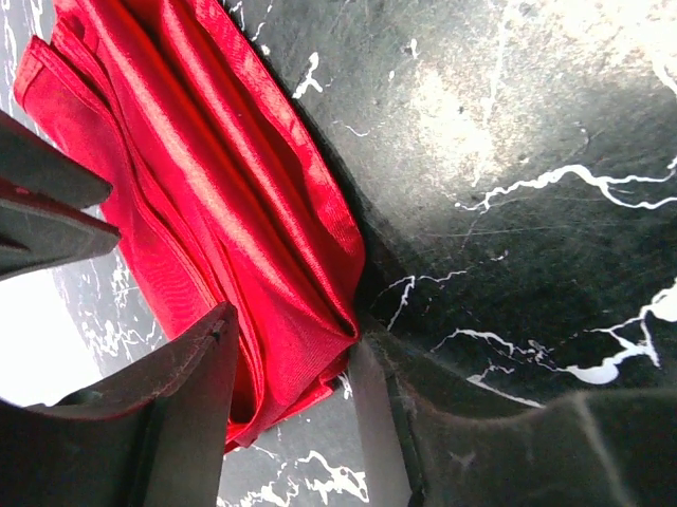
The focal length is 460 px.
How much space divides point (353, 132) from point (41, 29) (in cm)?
25.9

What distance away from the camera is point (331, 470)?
204mm

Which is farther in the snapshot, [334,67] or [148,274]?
[148,274]

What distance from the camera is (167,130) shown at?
14.7 centimetres

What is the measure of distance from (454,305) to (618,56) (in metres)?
0.07

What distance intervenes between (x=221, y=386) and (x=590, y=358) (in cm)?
8.4

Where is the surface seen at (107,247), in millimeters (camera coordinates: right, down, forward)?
(-103, -3, 195)

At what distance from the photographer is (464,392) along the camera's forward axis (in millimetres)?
80

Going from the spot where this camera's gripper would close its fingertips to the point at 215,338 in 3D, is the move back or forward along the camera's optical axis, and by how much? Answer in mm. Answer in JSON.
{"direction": "back", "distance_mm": 41}

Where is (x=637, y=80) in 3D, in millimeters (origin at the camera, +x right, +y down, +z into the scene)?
(49, -28, 79)

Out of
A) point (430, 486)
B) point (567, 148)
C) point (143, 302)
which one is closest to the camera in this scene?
point (430, 486)

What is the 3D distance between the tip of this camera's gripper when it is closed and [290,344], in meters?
0.01

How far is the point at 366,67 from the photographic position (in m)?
0.12

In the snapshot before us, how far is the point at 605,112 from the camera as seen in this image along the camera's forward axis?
0.08 m

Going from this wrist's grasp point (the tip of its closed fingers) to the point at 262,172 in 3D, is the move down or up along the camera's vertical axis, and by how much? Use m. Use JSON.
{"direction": "up", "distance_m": 0.044}

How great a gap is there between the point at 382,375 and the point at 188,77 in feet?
0.38

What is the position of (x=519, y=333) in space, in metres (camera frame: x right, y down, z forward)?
(0.043, 0.019, 0.112)

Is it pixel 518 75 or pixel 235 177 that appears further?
pixel 235 177

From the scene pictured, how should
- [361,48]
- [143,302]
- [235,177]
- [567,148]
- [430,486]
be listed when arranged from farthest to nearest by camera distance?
1. [143,302]
2. [235,177]
3. [361,48]
4. [567,148]
5. [430,486]

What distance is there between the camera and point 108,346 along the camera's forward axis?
0.46 meters

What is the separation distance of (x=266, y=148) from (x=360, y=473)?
135 millimetres

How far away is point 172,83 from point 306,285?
0.08 m

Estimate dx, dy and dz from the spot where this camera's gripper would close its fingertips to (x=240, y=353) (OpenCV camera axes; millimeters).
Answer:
(-23, 21, 30)

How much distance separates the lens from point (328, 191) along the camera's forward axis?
0.13 meters

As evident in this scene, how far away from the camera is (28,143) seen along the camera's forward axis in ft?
0.66

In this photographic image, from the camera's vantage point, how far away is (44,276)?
603mm

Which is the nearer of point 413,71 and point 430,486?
point 430,486
